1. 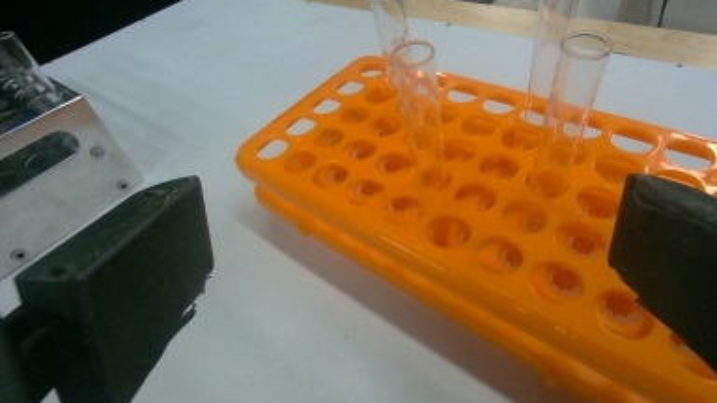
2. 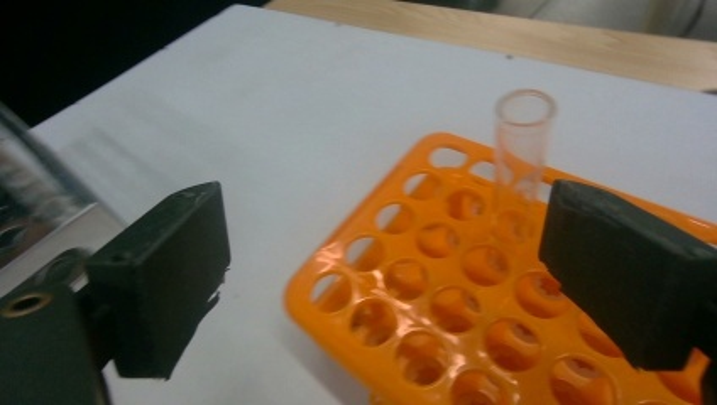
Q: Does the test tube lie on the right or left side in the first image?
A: right
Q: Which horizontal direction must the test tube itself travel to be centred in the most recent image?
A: left
